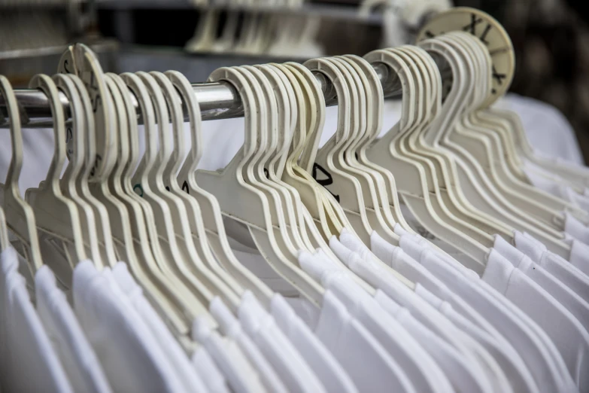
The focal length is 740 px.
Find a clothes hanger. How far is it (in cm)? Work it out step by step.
Location: (135, 225)
Endpoints: (106, 76), (178, 336)
Size in the image = √((178 − 106)² + (336 − 76)²) = 270 px
Physical size ≈ 17.7 cm
Depth = focal length × physical size / size in the image = 740 × 17.7 / 270 = 48.5 cm
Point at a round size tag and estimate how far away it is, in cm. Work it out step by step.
Location: (99, 107)
Endpoints: (80, 44), (104, 179)
Size in the image = √((104 − 80)² + (179 − 44)²) = 137 px
Physical size ≈ 8.9 cm
Depth = focal length × physical size / size in the image = 740 × 8.9 / 137 = 48.1 cm
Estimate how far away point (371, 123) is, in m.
0.572
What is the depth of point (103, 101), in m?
0.472
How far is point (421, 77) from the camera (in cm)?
59.4
